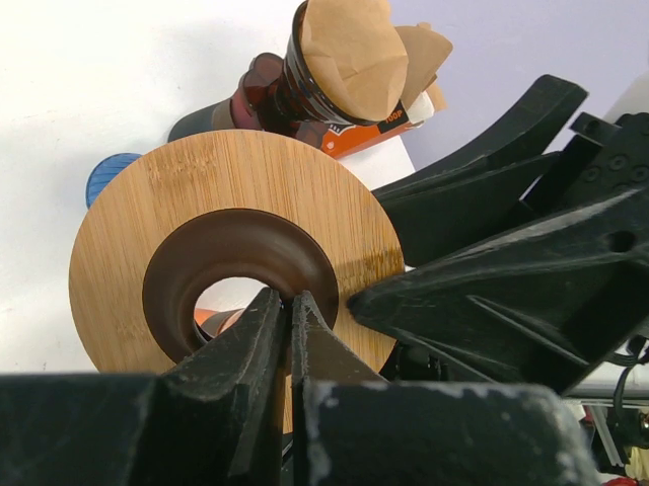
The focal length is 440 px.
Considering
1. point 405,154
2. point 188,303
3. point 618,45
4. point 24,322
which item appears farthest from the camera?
point 405,154

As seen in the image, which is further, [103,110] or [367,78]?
[103,110]

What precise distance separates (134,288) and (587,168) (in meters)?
0.18

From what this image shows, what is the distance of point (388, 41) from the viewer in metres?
0.36

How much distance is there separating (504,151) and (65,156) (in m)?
0.36

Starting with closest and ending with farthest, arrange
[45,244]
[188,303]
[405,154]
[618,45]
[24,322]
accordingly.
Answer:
[188,303] < [24,322] < [45,244] < [618,45] < [405,154]

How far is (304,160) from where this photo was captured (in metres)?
0.14

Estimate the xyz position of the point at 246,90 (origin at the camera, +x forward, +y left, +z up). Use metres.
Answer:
(0.363, 0.065, 0.126)

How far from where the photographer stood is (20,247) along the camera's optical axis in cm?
33.5

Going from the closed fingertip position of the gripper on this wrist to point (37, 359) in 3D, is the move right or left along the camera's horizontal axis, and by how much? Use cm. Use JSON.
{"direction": "left", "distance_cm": 21.1}

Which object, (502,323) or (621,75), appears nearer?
(502,323)

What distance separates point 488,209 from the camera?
0.20m

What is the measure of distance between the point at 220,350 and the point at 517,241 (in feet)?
0.34

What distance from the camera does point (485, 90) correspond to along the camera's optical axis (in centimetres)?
72.4

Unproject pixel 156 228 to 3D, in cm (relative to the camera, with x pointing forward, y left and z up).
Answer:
(14.2, 5.5, 0.5)

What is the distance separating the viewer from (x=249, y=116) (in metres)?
0.37

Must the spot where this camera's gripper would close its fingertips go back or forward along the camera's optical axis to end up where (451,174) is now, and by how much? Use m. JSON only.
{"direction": "forward", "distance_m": 0.036}

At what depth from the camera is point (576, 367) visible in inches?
5.89

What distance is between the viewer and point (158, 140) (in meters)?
0.44

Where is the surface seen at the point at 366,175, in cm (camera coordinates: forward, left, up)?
(69.1, -6.4, 10.5)

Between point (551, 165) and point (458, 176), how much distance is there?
4.3 centimetres

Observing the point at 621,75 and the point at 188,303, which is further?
the point at 621,75

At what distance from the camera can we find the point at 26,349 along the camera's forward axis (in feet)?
1.06

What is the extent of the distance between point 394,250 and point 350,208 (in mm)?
22

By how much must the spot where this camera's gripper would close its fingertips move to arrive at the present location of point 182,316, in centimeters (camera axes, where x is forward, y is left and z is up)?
(-0.9, 3.4, -0.6)

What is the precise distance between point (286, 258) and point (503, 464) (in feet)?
0.38

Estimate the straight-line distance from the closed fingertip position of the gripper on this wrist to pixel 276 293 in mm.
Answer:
13
